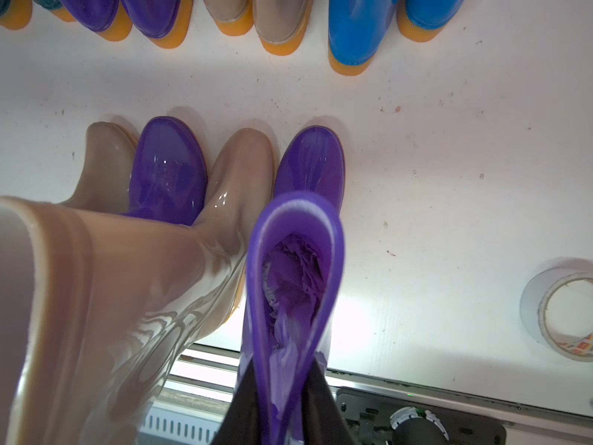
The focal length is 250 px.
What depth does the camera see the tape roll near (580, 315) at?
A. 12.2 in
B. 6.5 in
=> A
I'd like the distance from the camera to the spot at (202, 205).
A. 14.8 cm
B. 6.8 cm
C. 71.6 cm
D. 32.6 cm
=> D
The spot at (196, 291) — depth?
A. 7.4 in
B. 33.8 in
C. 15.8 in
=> A
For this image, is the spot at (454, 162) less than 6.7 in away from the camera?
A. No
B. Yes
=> A
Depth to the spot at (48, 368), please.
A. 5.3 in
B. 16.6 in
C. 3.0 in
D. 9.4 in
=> C
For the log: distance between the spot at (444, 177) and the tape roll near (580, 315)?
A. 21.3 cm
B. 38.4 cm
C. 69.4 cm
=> A
